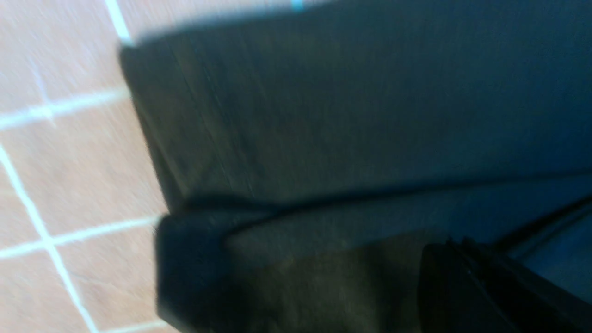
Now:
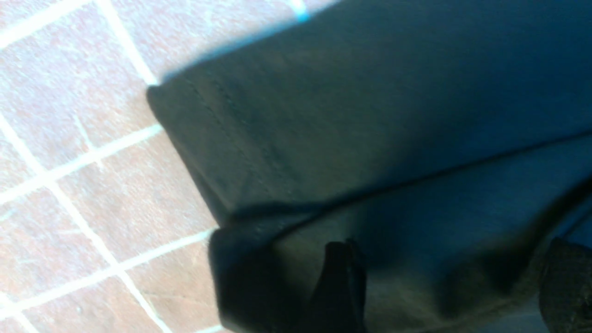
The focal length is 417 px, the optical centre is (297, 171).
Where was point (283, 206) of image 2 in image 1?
[244, 200]
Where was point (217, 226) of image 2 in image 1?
[167, 212]
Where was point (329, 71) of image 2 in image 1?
[316, 66]
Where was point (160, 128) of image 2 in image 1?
[126, 94]
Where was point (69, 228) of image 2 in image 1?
[1, 187]
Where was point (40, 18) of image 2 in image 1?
out of view
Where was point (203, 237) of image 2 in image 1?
[149, 222]
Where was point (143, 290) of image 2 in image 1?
[72, 272]
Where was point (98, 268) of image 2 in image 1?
[25, 239]
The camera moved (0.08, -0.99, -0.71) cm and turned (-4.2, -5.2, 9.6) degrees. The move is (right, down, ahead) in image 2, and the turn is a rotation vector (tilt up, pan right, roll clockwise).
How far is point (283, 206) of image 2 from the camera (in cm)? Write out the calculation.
Match in image 1: (244, 200)
Lens distortion: small
Without the rotation = (244, 200) rotated by (4.2, 5.2, -9.6) degrees = (285, 175)
Shift in y = 175 − 206 = -31 px
Pixels from centre = 175 − 171 = 4 px
Depth = (focal length × move down − pixels from centre × move ahead) / shift = (417 × (-0.99) − 4 × (-0.71)) / (-31) = (-412.83 − (-2.84)) / (-31) = -409.99 / (-31) = 13.2 cm
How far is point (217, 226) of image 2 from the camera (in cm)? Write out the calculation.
Match in image 1: (167, 212)
Lens distortion: small
Without the rotation = (167, 212) rotated by (4.2, 5.2, -9.6) degrees = (214, 198)
Shift in y = 198 − 226 = -28 px
Pixels from centre = 198 − 171 = 27 px
Depth = (focal length × move down − pixels from centre × move ahead) / shift = (417 × (-0.99) − 27 × (-0.71)) / (-28) = (-412.83 − (-19.17)) / (-28) = -393.66 / (-28) = 14.1 cm
